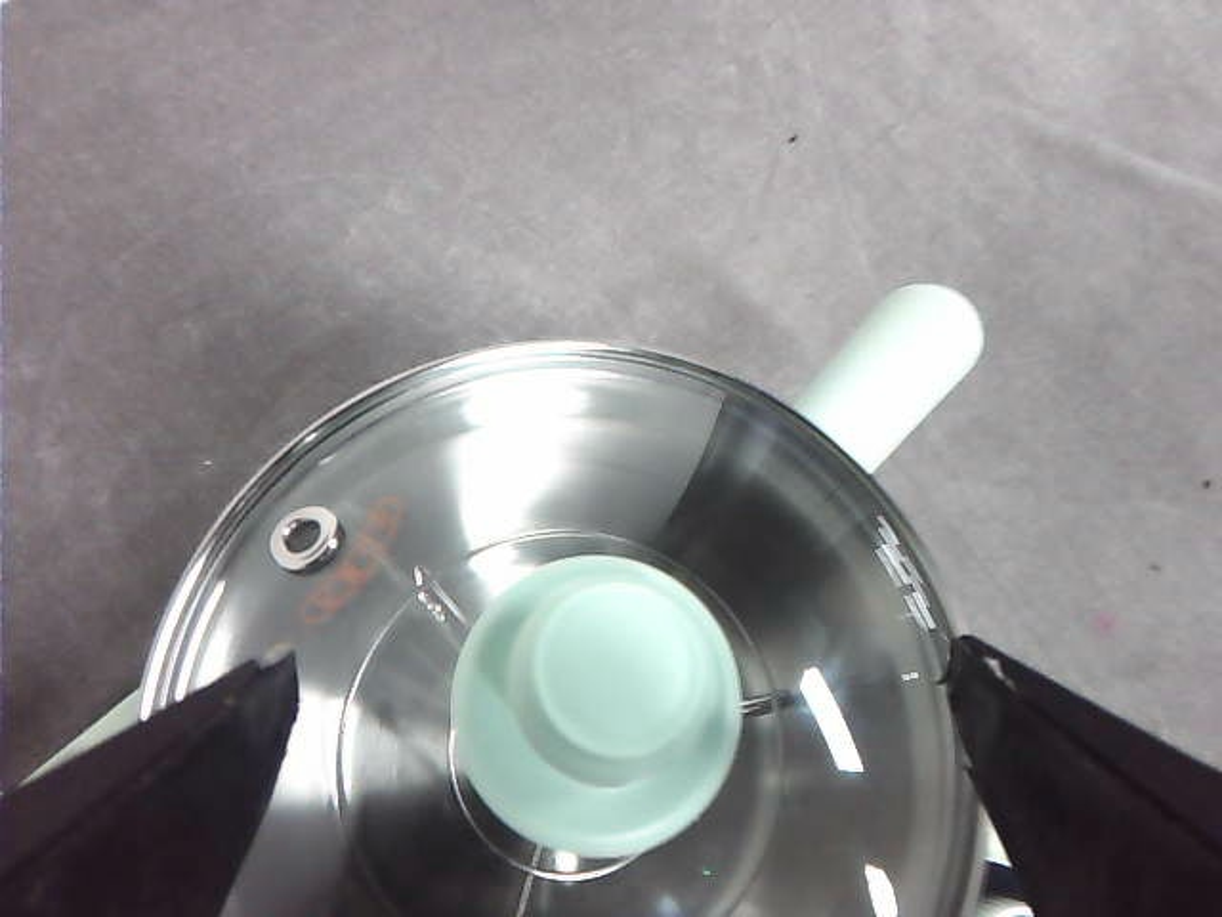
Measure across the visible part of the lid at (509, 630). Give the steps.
Physical size ≈ 15.3 cm
Endpoints: (159, 630), (944, 630)
Size in pixels = 944 - 159 = 785 px
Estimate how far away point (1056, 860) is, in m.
0.096
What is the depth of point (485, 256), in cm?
37.4
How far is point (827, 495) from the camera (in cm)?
19.1
